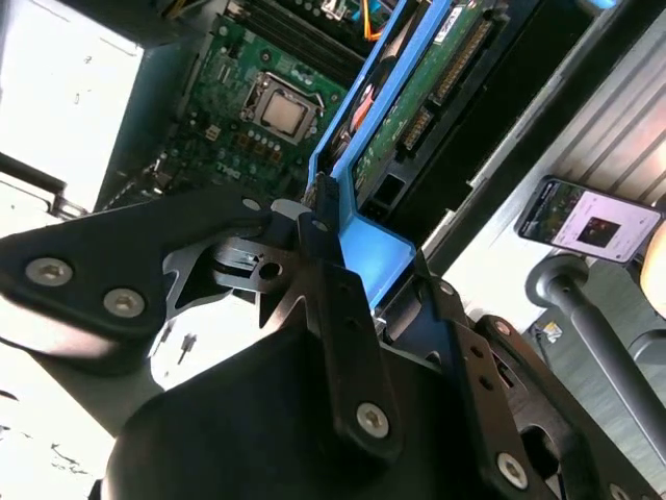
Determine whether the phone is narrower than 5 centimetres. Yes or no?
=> no
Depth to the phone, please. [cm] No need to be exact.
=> The phone sits 48 centimetres from the camera.
